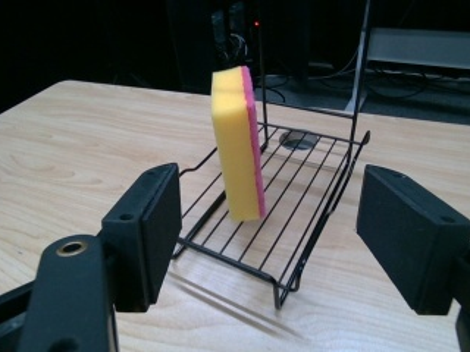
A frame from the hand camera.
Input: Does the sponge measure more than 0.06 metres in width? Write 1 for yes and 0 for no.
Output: 0
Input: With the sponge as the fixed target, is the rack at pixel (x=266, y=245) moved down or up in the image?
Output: Up
